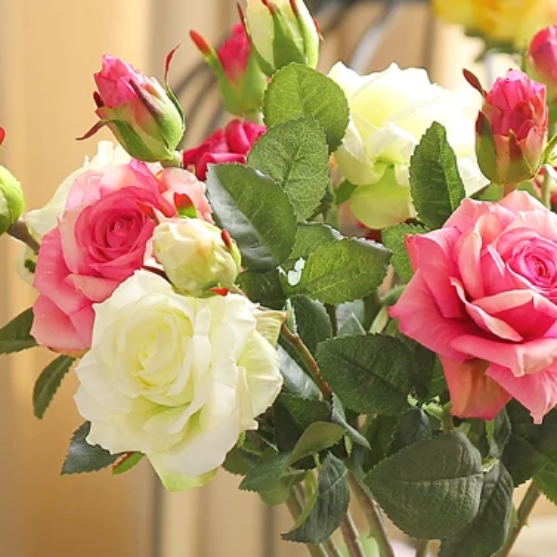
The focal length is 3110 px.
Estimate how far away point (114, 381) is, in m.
1.256
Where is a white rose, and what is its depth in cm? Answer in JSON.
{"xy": [176, 376], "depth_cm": 124.7}
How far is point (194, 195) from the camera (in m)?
1.303
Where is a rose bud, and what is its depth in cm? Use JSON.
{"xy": [511, 129], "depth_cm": 130.3}
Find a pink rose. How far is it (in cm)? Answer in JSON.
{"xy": [510, 305], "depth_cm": 125.1}
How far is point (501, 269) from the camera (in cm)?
125.7
